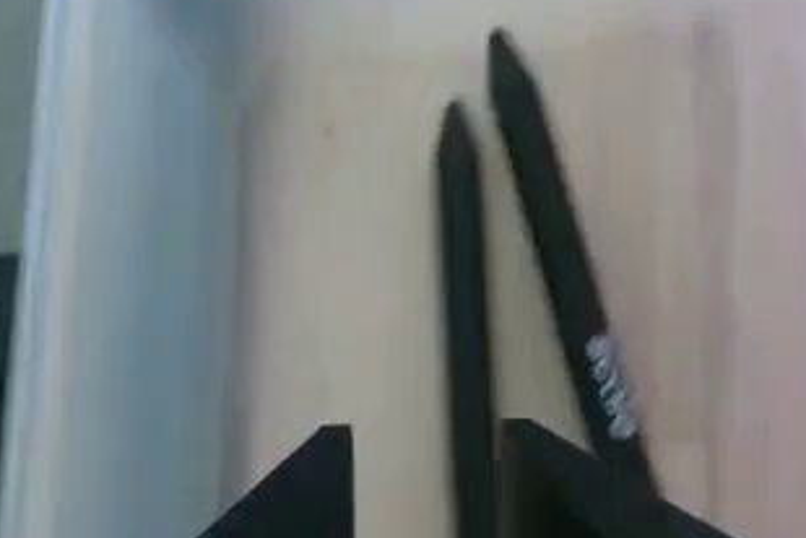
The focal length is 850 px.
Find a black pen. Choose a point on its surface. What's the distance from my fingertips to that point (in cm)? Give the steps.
Where the fingertips would meet: at (422, 459), depth ~ 11.0 cm
Black pen: at (518, 105), depth ~ 16.2 cm
Forward = object depth - fingertip depth = 16.2 - 11.0 = 5.2 cm
Right of the fingertips ~ 2.4 cm
Down from the fingertips ~ -5.9 cm
Total distance = sqrt(forward**2 + right**2 + down**2) = sqrt(5.2**2 + 2.4**2 + (-5.9)**2) = 8.2 cm
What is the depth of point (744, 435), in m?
0.150
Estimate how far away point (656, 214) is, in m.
0.159
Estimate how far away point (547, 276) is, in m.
0.155
